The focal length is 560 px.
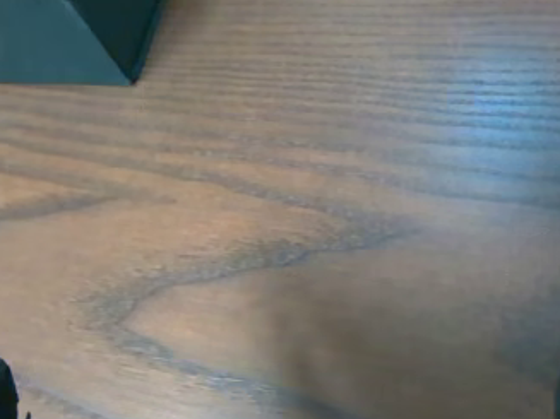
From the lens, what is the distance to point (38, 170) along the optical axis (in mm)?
231

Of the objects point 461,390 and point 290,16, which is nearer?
point 461,390

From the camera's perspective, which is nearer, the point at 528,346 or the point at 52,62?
the point at 528,346

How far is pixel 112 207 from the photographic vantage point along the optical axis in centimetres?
21.5

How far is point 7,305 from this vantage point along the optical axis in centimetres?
20.8

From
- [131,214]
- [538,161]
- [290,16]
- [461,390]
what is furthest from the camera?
[290,16]

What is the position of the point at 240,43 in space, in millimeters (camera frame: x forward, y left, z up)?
(234, 17, 70)

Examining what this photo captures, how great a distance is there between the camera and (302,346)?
0.18m

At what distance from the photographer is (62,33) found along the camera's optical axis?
0.21 metres

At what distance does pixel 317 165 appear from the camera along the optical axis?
20.2 cm

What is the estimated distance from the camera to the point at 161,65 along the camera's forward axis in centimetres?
23.9

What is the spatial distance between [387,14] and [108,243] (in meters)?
0.14

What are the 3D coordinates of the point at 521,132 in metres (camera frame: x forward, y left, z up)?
(0.189, -0.083, 0.026)

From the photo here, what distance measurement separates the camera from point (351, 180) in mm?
197

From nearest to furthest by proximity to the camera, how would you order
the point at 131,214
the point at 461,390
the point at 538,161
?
1. the point at 461,390
2. the point at 538,161
3. the point at 131,214

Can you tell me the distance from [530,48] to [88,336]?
0.19 meters

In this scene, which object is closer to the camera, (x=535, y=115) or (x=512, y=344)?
(x=512, y=344)

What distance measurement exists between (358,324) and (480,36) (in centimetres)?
11.8

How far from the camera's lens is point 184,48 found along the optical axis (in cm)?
24.0

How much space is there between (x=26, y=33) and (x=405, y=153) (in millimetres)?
152

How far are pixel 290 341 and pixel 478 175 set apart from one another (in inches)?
3.29

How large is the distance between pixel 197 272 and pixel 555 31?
157 millimetres

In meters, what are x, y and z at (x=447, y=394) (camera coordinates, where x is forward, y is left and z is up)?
(0.162, -0.049, -0.054)
